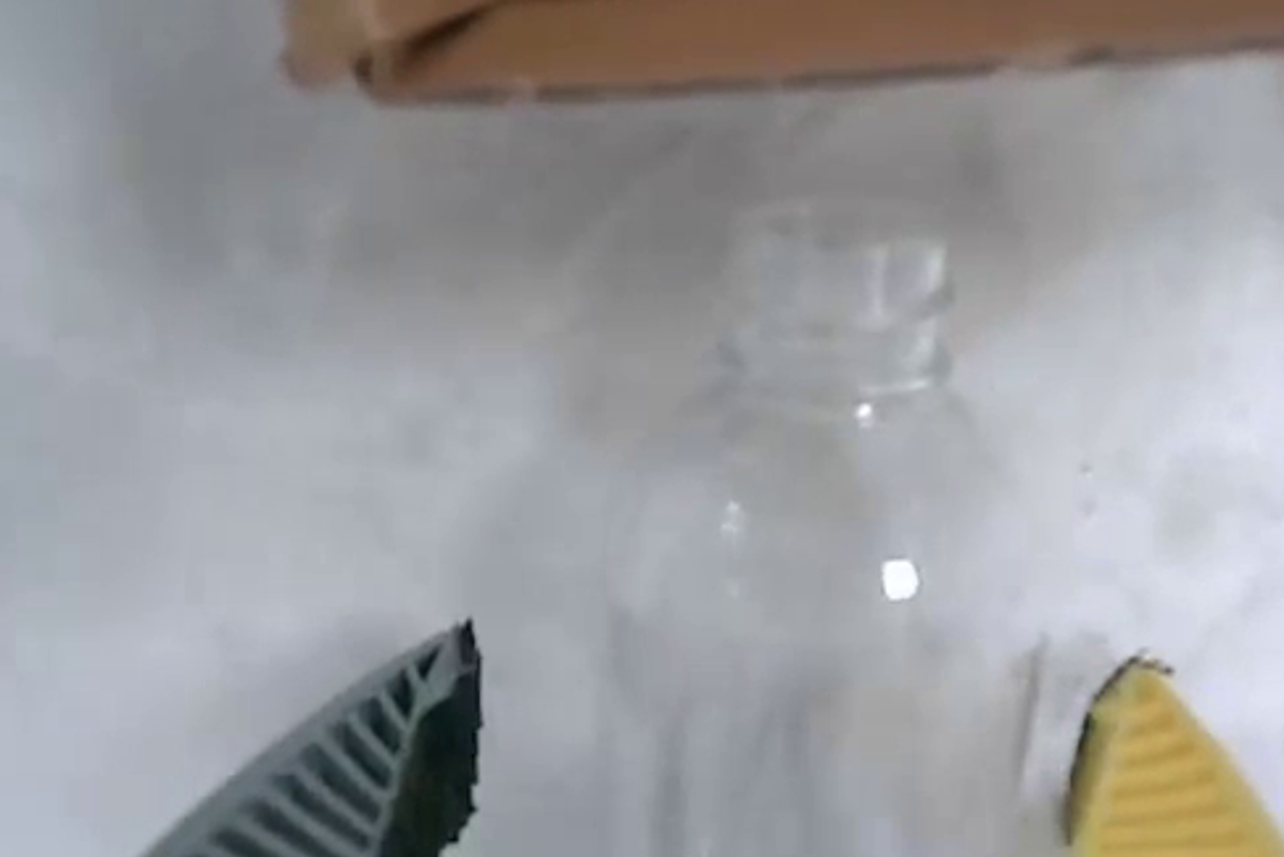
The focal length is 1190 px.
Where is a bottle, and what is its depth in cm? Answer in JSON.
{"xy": [813, 710], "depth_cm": 14.1}
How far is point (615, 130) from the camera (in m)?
0.121
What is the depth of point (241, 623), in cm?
14.0
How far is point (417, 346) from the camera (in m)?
0.128
